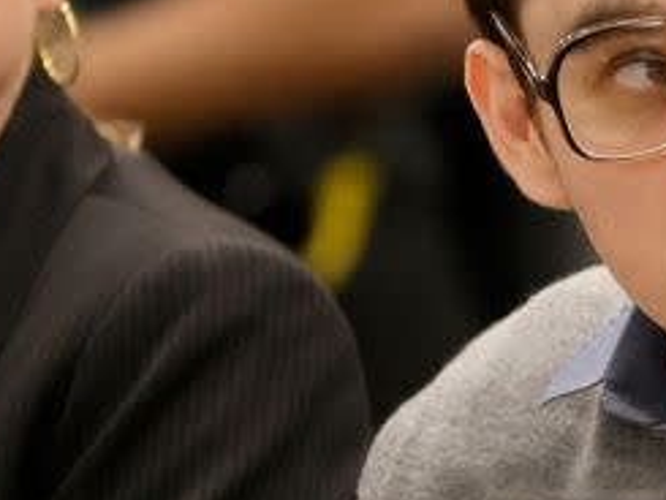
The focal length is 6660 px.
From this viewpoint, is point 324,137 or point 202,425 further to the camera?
point 324,137

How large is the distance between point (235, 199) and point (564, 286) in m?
2.61

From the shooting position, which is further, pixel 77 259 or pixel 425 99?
pixel 425 99

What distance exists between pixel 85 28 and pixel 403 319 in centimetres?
79

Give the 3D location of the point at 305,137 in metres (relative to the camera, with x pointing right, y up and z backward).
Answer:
(-0.03, 0.12, -7.05)

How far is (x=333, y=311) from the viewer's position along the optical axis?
469 cm

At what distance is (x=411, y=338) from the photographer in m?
6.48

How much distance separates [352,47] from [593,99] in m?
3.33

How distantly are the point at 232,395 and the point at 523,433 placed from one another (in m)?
0.37

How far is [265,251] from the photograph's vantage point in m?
4.69

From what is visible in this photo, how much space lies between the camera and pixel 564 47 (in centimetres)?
376

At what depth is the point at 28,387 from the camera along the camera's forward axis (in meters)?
4.59

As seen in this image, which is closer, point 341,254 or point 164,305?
point 164,305

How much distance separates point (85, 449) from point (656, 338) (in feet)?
1.86

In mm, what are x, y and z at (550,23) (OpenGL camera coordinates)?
(125, 131, -3833)

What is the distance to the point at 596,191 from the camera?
3794 millimetres

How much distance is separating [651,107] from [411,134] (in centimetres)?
321

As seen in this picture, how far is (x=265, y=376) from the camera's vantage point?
4.58 m

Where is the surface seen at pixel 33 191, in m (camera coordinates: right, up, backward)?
(-0.22, 0.04, -4.94)

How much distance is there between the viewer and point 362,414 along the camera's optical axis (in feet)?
15.4

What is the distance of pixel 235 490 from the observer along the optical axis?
4469mm
